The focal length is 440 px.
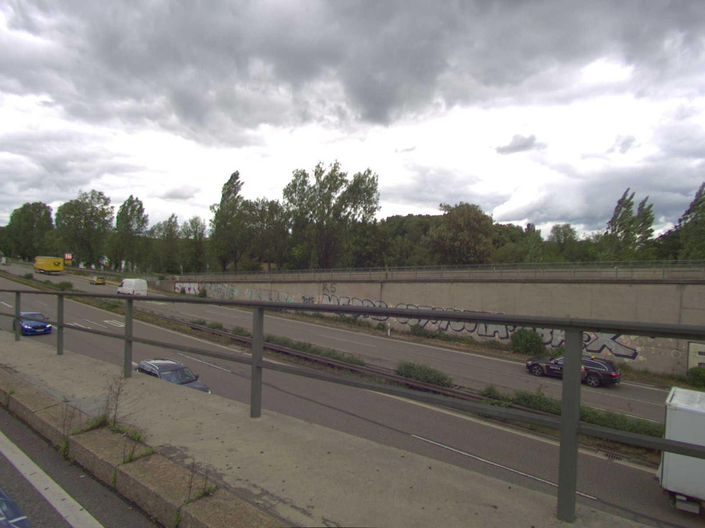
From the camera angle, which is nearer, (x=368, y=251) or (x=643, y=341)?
(x=643, y=341)

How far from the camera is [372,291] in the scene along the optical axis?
41.7 meters

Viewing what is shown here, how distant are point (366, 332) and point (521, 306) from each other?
527 inches

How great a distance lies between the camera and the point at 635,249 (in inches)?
1707

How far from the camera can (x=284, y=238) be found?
76080mm

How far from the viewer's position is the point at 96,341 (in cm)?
3090

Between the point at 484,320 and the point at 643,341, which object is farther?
the point at 484,320

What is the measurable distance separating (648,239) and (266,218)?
4484 centimetres

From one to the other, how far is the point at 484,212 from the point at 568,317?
58.1 ft

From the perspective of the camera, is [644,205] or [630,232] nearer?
[630,232]

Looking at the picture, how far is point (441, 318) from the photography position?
3721 cm

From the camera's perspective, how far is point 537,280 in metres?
32.4

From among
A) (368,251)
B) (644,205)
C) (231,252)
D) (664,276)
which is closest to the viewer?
(664,276)

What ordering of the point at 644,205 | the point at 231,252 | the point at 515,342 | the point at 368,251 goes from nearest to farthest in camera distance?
1. the point at 515,342
2. the point at 644,205
3. the point at 368,251
4. the point at 231,252

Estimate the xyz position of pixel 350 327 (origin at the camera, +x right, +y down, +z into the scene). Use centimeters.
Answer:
(-18, 592, 4229)

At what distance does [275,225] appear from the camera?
2454 inches

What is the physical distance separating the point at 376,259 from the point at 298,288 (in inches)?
432

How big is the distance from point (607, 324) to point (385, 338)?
636 inches

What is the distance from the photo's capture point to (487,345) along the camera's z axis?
33924 millimetres

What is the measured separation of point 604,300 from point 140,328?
117ft

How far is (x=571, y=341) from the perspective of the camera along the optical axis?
31.1m

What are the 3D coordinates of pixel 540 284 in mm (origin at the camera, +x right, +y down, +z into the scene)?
(13509, 1444, 32372)

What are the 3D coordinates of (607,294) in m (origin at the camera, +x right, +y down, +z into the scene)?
(16.73, 1.92, 29.79)
